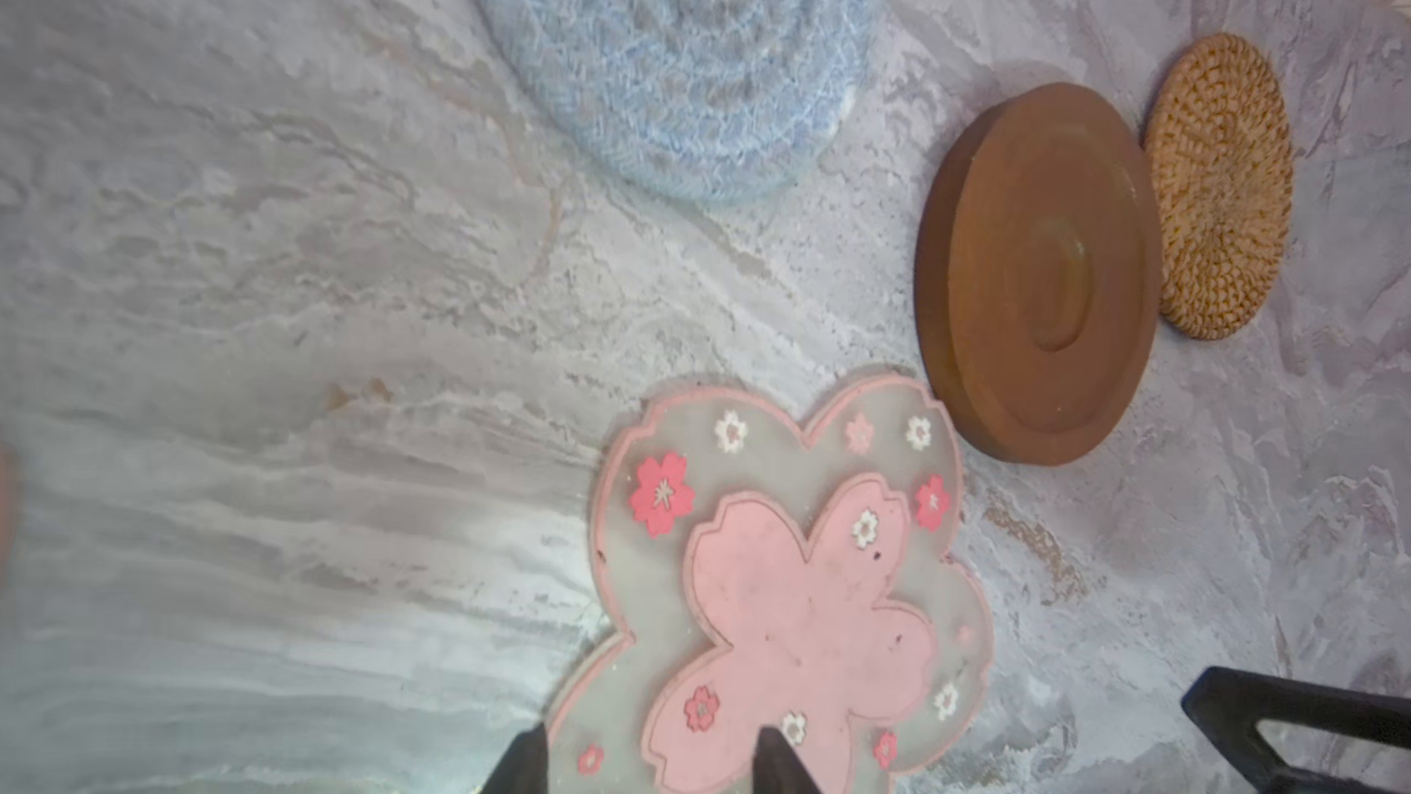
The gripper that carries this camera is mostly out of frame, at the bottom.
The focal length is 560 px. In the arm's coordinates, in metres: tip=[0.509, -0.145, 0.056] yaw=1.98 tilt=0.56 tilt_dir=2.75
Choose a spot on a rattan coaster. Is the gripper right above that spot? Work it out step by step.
Rattan coaster: at (1221, 185)
Where the gripper would land: (573, 657)
Error right in the picture ≈ 0.265 m
Error up in the picture ≈ 0.133 m
Picture right, in the arm's axes = (cos(yaw), sin(yaw)) = (cos(1.98), sin(1.98)) = (-0.398, 0.917)
Picture up, in the arm's axes = (-sin(yaw), cos(yaw)) = (-0.917, -0.398)
Move = error right · picture right + error up · picture up = 0.265 · (-0.398, 0.917) + 0.133 · (-0.917, -0.398) = (-0.227, 0.190) m
Target = tip + move = (0.509, -0.145) + (-0.227, 0.190) = (0.282, 0.045) m
Distance to move = √((-0.227)² + 0.190²) = 0.296 m
Lined up (within 0.02 m)? 0.296 ≥ 0.02, so no
